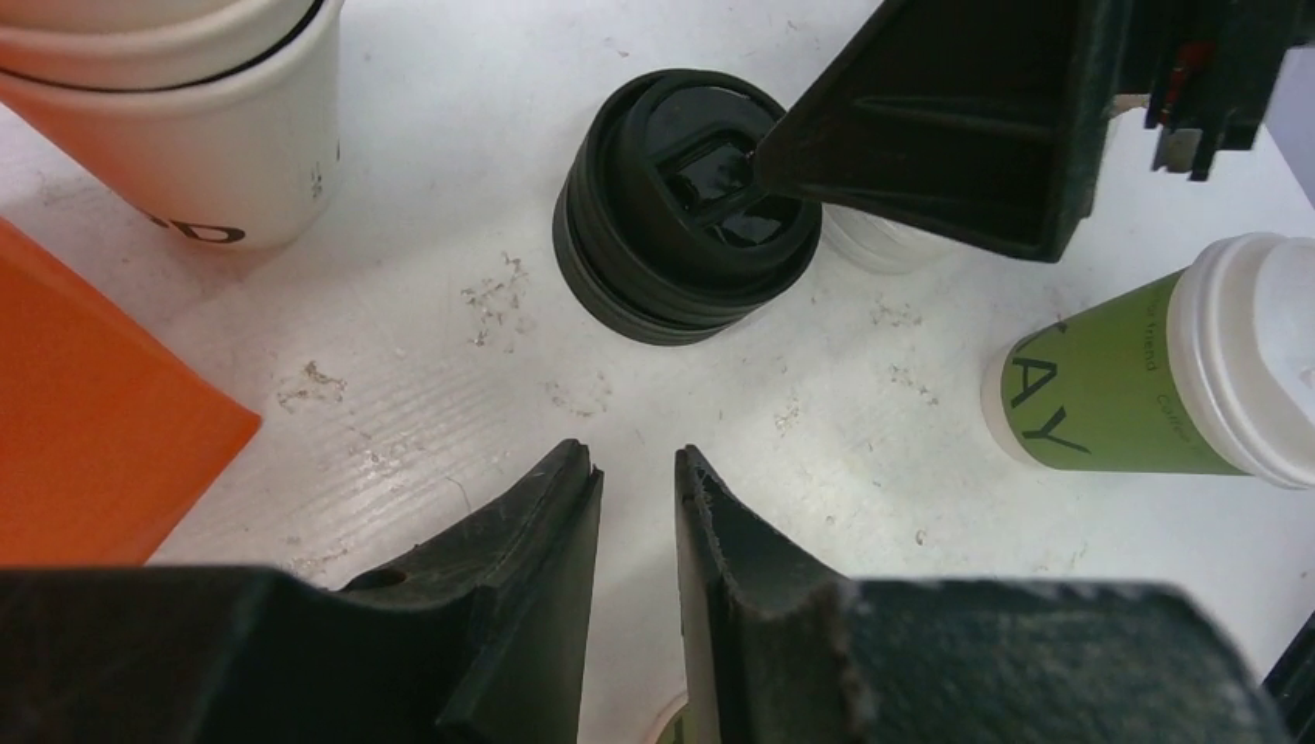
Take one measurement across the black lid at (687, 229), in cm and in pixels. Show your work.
True size ≈ 9.0 cm
Edge pixels: (631, 80), (724, 327)
Size in the image = √((724 − 631)² + (327 − 80)²) = 264 px
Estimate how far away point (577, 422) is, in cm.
25.3
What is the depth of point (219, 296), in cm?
22.1
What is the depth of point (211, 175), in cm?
16.3
